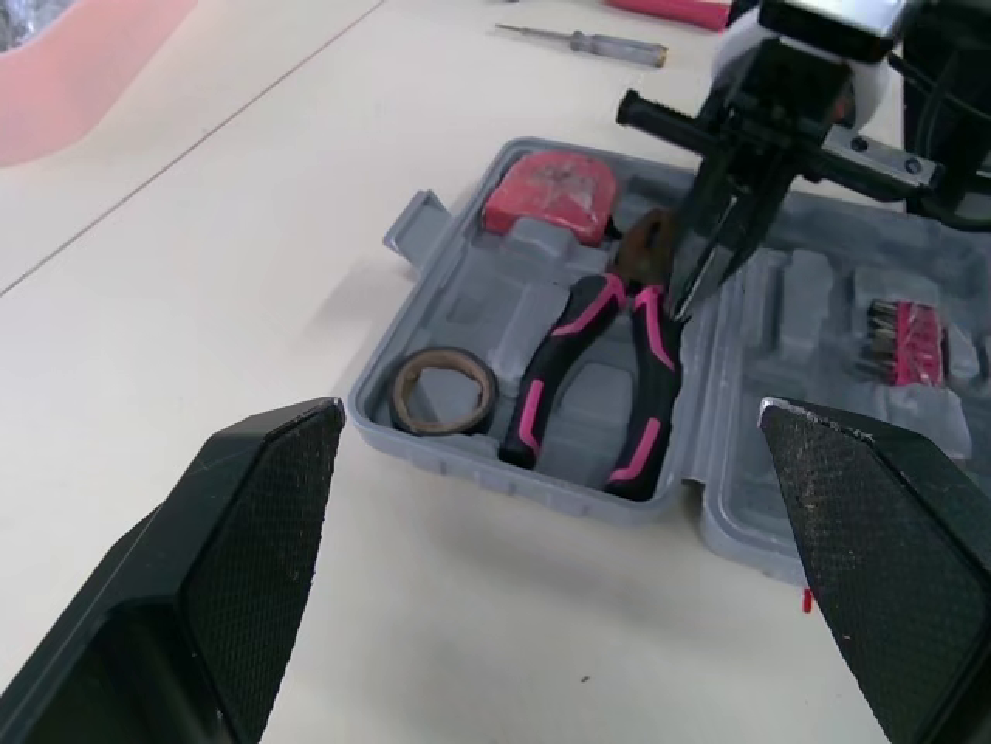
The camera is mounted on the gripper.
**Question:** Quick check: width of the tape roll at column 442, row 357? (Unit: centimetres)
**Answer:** about 4.1 cm

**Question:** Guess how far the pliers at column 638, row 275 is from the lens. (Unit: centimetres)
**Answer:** about 26.9 cm

